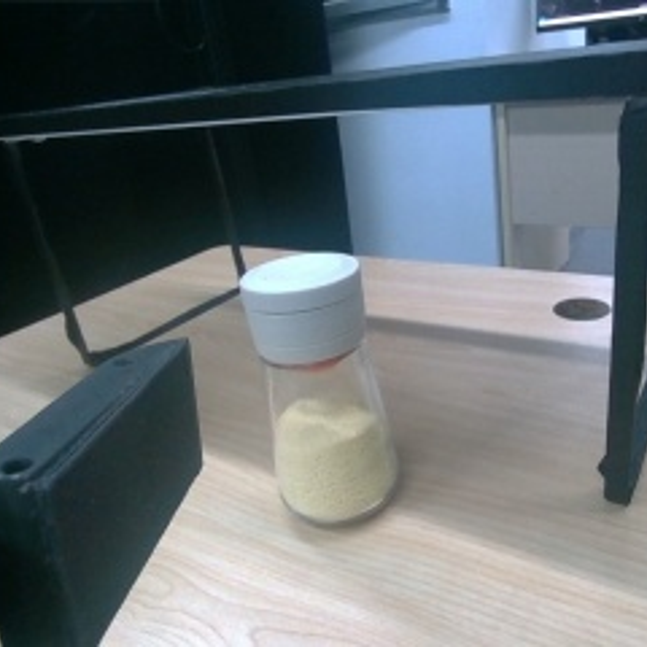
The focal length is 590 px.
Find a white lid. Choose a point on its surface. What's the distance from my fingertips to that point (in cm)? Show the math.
Where the fingertips would meet: at (453, 357), depth ~ 11.2 cm
White lid: at (300, 289), depth ~ 31.9 cm
Forward = object depth - fingertip depth = 31.9 - 11.2 = 20.7 cm
Right of the fingertips ~ -6.6 cm
Down from the fingertips ~ -2.5 cm
Total distance = sqrt(forward**2 + right**2 + down**2) = sqrt(20.7**2 + (-6.6)**2 + (-2.5)**2) = 21.9 cm
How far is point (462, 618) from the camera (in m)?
0.304
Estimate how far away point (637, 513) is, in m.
0.359
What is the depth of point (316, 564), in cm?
34.9
